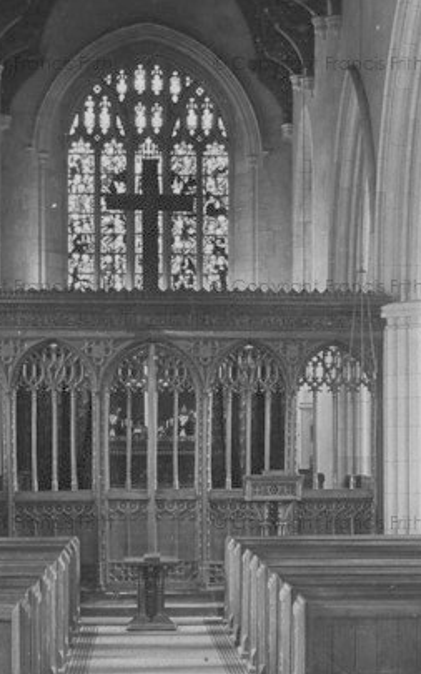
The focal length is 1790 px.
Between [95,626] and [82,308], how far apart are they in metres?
3.57

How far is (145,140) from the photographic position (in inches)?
1114

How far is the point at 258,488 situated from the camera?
16.6 meters

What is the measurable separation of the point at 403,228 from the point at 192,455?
11.7ft

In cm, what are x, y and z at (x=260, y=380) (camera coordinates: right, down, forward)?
(49, 43, 1765)

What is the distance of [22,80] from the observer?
27091mm

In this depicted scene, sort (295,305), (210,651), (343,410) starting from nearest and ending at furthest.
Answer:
(210,651), (295,305), (343,410)

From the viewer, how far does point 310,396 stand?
963 inches

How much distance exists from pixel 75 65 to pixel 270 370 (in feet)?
36.6

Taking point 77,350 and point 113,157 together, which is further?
point 113,157

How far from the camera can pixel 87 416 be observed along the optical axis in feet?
71.7

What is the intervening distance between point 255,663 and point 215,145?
686 inches

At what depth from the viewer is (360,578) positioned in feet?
32.9

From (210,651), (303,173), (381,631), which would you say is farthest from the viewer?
(303,173)

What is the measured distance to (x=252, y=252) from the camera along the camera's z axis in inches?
1093

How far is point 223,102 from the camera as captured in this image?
2795 centimetres

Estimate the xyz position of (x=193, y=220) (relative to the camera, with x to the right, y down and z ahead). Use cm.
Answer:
(-26, -185, 2838)

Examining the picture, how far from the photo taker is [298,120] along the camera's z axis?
1037 inches

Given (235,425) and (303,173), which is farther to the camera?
(303,173)

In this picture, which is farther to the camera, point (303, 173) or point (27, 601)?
point (303, 173)

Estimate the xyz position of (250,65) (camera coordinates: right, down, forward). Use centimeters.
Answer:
(61, -415, 2728)

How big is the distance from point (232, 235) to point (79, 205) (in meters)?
2.47

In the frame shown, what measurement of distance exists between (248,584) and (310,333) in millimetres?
5500
